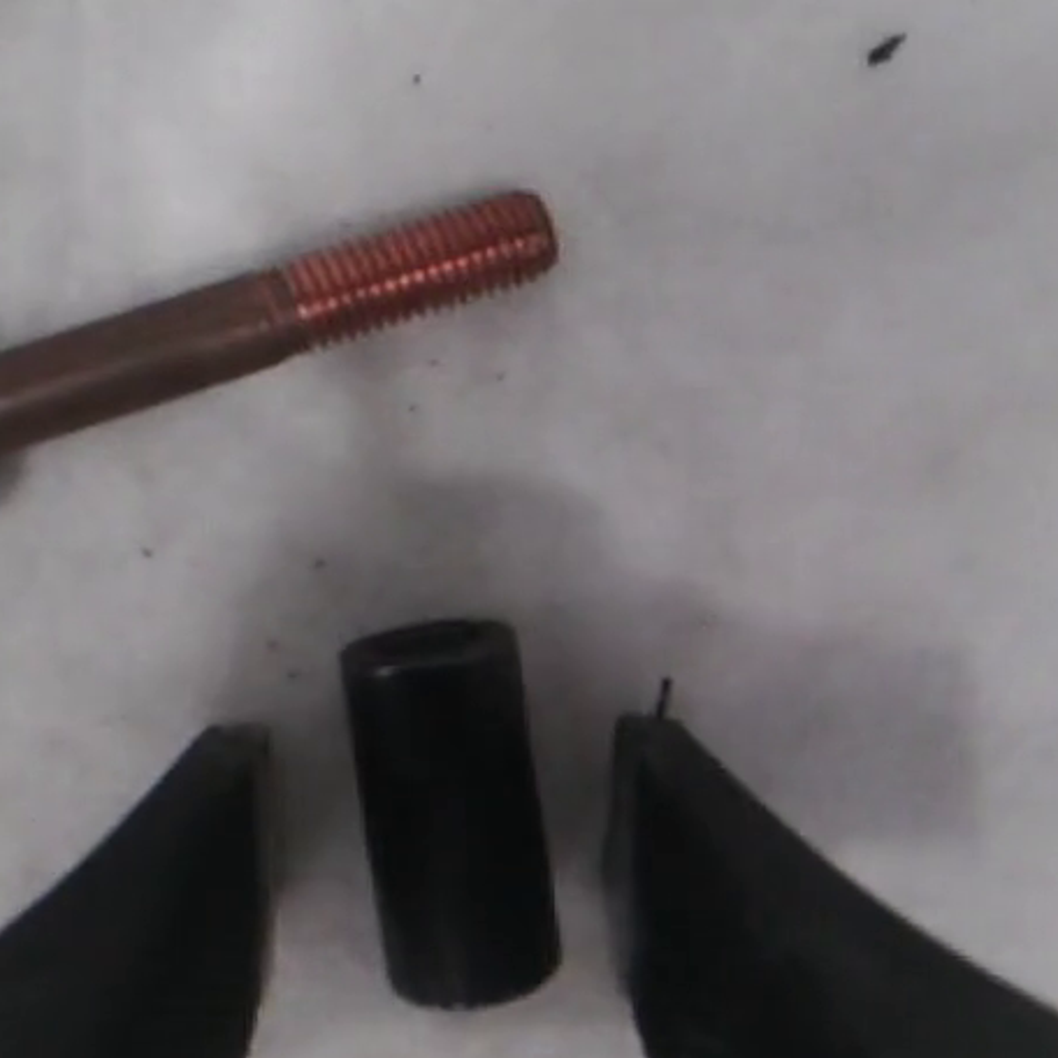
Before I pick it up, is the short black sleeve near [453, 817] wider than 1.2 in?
no
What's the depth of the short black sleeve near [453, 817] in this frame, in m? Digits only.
0.111
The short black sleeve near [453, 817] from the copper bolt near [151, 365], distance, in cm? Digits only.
5.4
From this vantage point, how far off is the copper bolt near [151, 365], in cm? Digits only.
11.4
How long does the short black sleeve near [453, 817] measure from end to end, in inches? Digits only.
1.5
